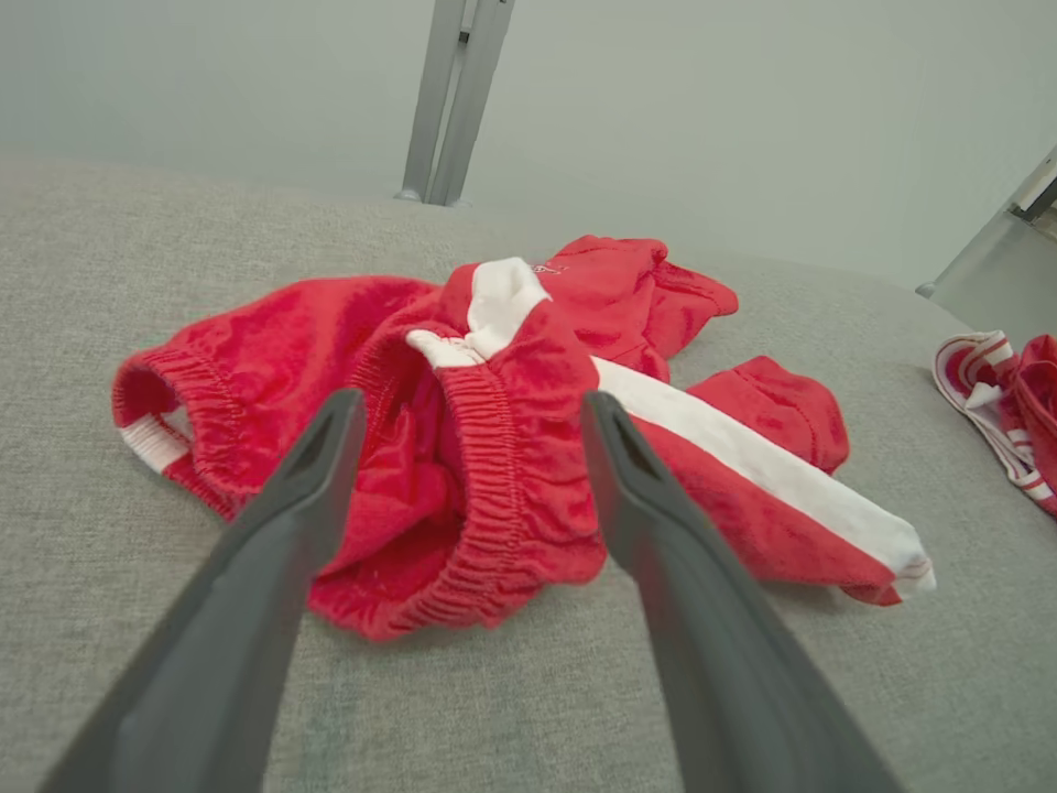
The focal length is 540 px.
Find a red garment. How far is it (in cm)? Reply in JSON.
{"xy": [473, 370], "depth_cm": 16.1}
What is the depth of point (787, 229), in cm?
84.3
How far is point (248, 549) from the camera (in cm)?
7.2
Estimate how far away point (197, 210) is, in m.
0.310
